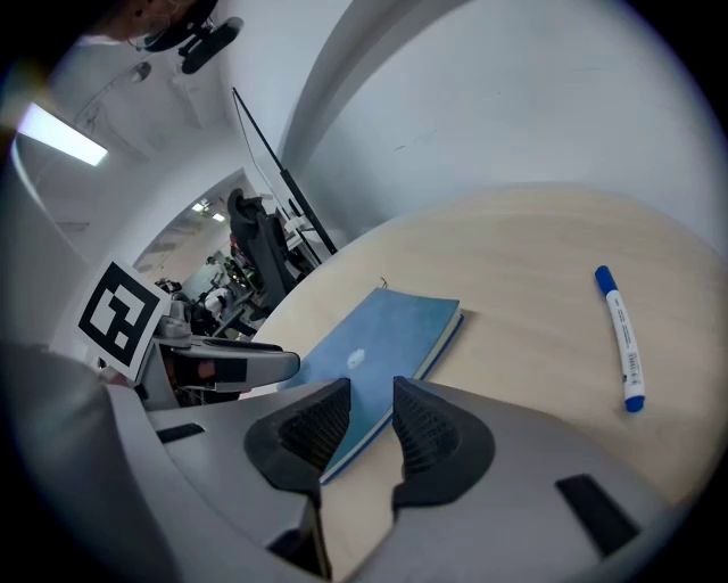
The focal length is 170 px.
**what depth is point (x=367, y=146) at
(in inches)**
29.4 inches

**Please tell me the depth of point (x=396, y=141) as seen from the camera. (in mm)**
621 millimetres

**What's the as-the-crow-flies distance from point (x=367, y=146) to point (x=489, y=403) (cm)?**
106.7 centimetres

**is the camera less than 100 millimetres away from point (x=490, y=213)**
no

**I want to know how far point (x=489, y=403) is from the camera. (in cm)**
6.3 centimetres

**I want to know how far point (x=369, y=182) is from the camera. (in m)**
0.950 metres

